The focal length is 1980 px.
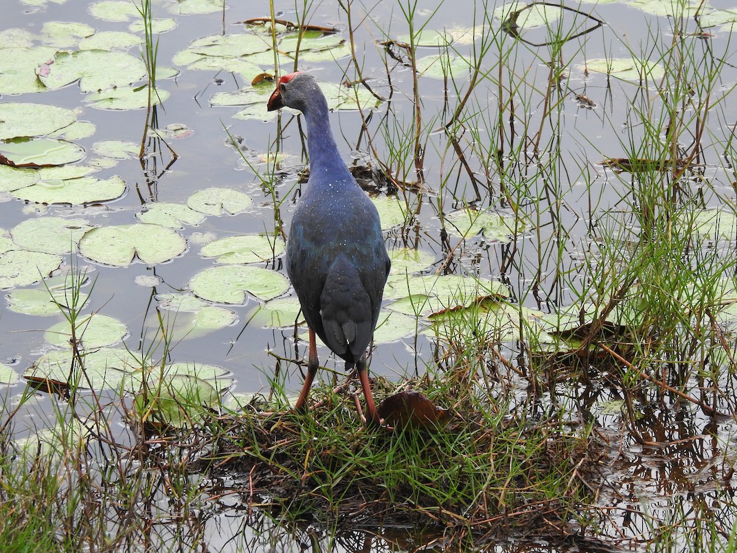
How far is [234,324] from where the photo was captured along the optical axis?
7.70 m

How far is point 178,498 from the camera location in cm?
594

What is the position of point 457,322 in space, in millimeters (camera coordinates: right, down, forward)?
(308, 159, 6825)

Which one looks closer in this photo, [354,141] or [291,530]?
[291,530]

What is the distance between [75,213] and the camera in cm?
874

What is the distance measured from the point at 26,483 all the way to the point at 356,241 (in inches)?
51.9

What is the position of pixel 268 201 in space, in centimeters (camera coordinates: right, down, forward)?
(-46, -34, 906)

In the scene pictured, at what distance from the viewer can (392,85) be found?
1075 centimetres

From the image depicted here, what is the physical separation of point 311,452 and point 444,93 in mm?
4227

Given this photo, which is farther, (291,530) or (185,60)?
(185,60)

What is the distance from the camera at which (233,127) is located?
10060mm

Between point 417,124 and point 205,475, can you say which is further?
point 417,124

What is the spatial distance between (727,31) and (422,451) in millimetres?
6176

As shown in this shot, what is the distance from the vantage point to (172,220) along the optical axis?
8607 mm

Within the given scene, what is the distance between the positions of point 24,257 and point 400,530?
9.16ft

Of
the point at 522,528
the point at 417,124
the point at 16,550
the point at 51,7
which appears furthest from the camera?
the point at 51,7

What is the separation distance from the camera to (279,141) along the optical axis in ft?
32.6

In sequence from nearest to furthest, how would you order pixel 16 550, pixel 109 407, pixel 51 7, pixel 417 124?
pixel 16 550
pixel 109 407
pixel 417 124
pixel 51 7

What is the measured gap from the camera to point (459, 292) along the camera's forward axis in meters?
7.50

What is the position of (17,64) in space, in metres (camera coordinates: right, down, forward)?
(-1.88, -1.14, 10.57)

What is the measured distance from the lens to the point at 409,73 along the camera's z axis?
36.2 ft

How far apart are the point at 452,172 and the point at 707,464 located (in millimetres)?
3358

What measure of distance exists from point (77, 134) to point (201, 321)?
2291mm
